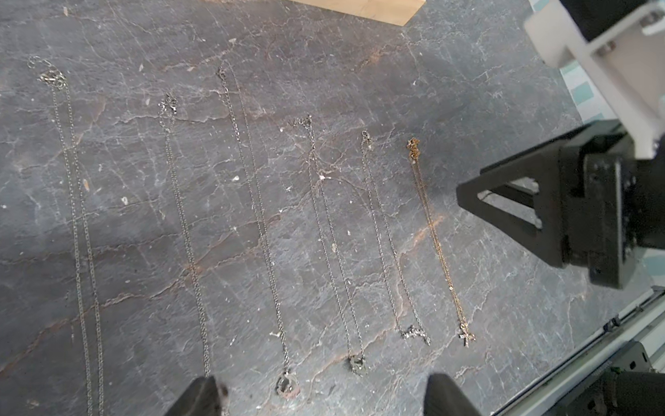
How far apart are point (599, 405) and point (51, 264) in real space, point to point? Tell me briefly. -> Around 48.1 cm, point to point.
Depth reading at point (599, 405)? Tell me briefly. -> 36.2 cm.
Estimate the distance from the camera to point (269, 167). Tell me briefly. -> Close to 25.9 cm.
How far apart, point to point, are point (509, 269) and point (269, 167)? Tell me briefly. -> Roughly 27.2 cm.
What's the length of the vector from point (202, 171) to point (362, 141)? Tell me briefly. -> That's roughly 14.8 cm.
From where this photo was taken, how far away is point (362, 141)? Tell me briefly. -> Close to 31.7 cm.
What is the distance between the camera and point (51, 264)? Tell me briefly. -> I'd estimate 17.4 cm.
For this image, determine the depth of point (337, 30). Tell me briefly. -> It's about 34.4 cm away.
